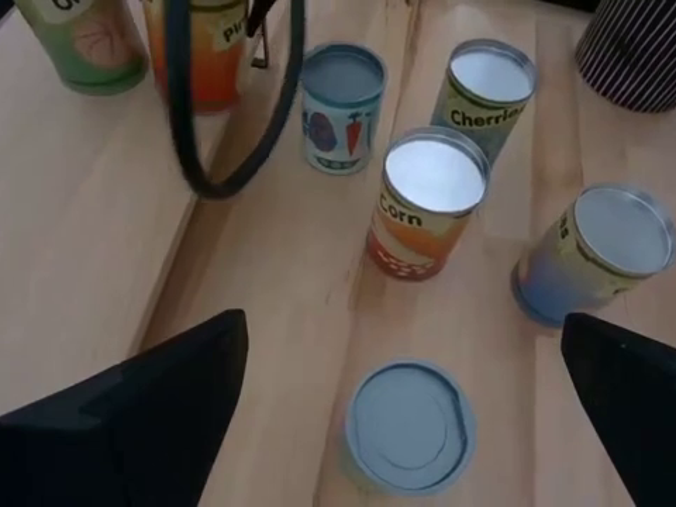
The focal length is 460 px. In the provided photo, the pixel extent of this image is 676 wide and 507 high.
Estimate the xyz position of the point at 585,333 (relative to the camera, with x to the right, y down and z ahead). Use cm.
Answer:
(5.4, 1.7, 9.5)

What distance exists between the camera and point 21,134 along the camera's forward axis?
340 millimetres

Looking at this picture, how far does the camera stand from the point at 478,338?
33.7 centimetres

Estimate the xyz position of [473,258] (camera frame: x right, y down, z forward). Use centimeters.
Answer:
(11.2, 0.4, 36.9)

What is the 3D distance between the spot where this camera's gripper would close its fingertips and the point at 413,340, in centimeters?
23.2

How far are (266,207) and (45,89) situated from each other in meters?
0.186

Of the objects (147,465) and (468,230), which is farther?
(468,230)

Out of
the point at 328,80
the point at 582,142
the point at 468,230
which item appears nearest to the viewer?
the point at 328,80

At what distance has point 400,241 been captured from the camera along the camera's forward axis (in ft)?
1.013

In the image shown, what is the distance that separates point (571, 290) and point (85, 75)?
383 millimetres

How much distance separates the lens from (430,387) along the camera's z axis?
240 mm

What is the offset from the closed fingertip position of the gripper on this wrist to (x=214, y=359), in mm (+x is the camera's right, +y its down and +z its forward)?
(-42, 0, -20)

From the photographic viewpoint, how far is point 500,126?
1.102 ft

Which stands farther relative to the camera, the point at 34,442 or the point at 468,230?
the point at 468,230

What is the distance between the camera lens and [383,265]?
0.348m

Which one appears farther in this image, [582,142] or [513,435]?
[582,142]

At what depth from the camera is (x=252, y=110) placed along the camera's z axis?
0.427 metres

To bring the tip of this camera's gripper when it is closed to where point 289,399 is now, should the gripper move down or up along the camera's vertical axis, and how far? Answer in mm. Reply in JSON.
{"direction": "down", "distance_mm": 78}

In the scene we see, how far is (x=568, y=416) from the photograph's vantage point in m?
0.314

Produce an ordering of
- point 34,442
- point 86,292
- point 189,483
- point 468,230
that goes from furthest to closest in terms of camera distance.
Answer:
point 468,230, point 86,292, point 189,483, point 34,442

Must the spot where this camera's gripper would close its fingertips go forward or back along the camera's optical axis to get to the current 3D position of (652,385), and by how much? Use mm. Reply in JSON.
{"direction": "back", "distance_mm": 34}

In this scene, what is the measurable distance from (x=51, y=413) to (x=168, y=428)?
1.7 cm

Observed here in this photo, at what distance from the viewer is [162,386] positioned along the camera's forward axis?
7.1cm

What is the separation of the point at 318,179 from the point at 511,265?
17.8cm

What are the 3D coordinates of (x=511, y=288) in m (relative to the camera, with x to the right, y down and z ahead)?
(0.140, 0.028, 0.358)

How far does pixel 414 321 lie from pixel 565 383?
0.121m

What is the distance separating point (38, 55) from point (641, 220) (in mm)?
463
